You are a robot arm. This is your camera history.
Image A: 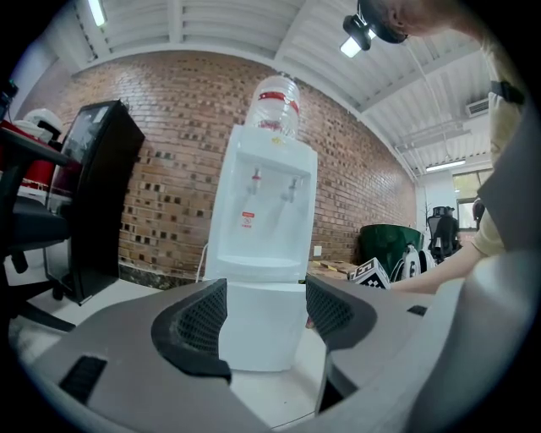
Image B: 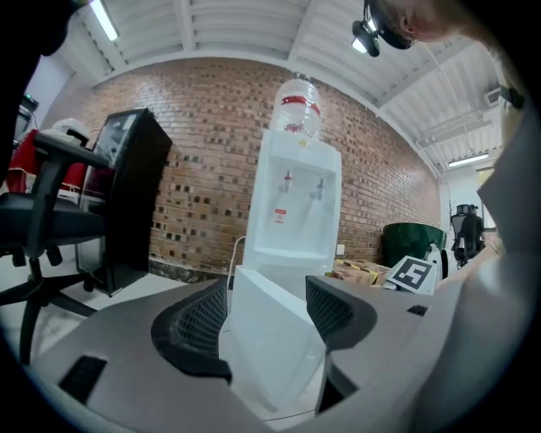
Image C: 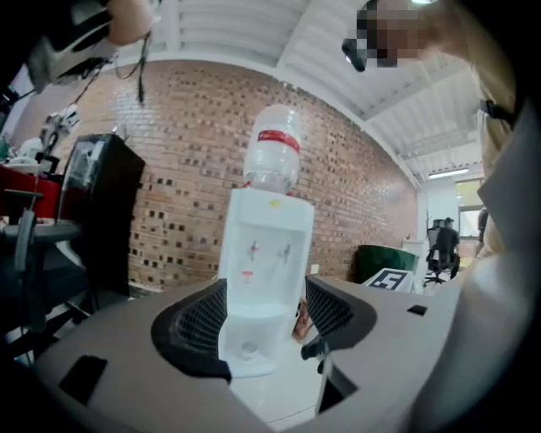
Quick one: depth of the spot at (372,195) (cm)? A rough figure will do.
It's 156 centimetres away.
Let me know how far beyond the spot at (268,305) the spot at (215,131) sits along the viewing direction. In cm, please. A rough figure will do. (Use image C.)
About 47 centimetres further away.
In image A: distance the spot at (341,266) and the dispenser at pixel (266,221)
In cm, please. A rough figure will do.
Around 91 centimetres, point to point.
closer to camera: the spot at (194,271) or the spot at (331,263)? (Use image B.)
The spot at (331,263) is in front.
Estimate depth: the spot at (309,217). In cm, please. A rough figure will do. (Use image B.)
It's about 41 centimetres away.
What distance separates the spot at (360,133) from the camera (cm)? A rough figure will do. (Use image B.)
Around 122 centimetres.
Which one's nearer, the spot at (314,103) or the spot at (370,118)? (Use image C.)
Pretty sure it's the spot at (314,103).
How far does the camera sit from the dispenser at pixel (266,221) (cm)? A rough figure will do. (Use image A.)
About 38 centimetres.
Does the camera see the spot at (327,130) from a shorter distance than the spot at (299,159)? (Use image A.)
no
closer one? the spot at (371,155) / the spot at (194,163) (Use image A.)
The spot at (194,163), it seems.
